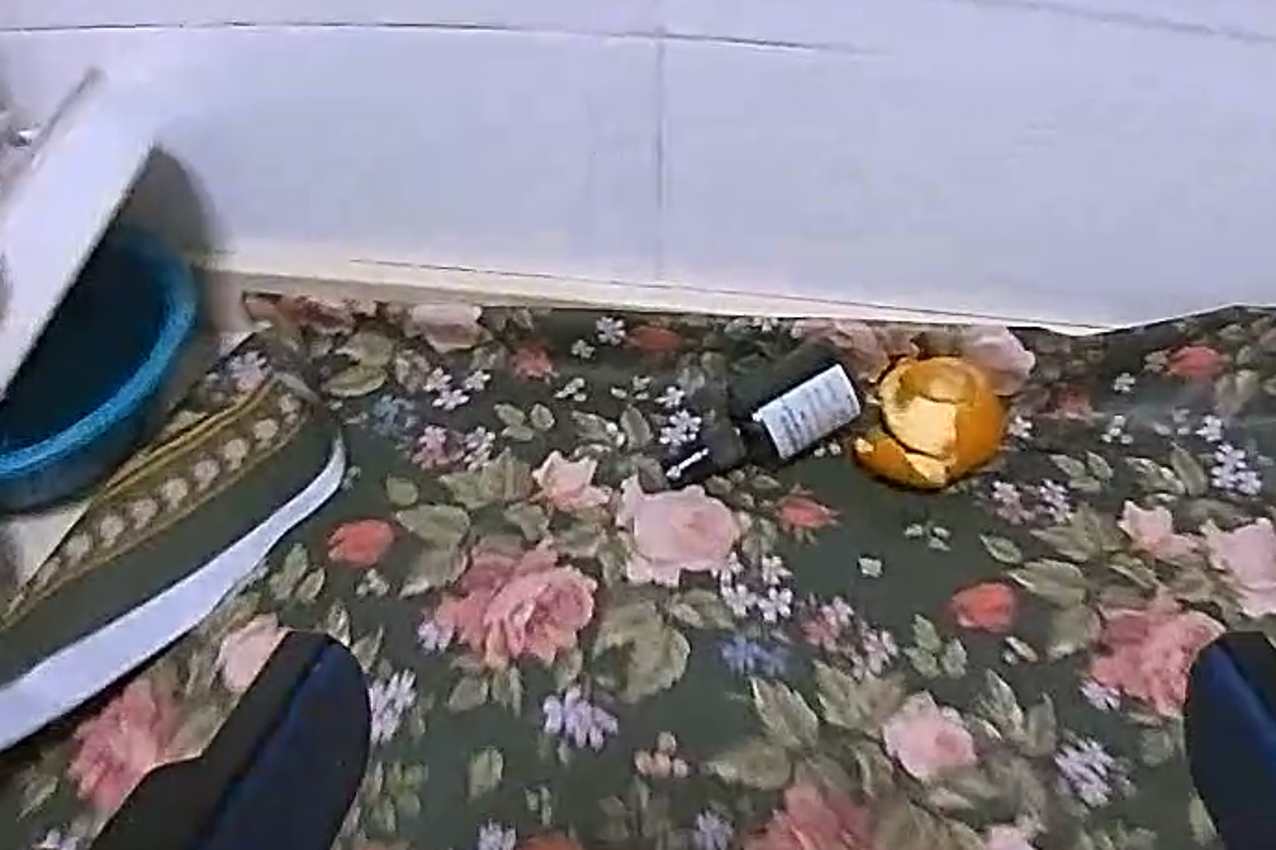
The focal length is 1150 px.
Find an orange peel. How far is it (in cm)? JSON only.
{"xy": [928, 418], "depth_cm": 50.4}
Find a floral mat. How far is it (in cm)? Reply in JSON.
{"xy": [776, 817], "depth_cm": 38.1}
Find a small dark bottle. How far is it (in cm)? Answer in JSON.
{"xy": [776, 418], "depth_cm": 49.3}
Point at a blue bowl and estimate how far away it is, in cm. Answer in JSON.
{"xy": [71, 372], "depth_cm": 45.9}
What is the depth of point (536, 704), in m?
0.41
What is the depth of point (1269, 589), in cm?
46.9
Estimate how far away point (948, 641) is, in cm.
44.5
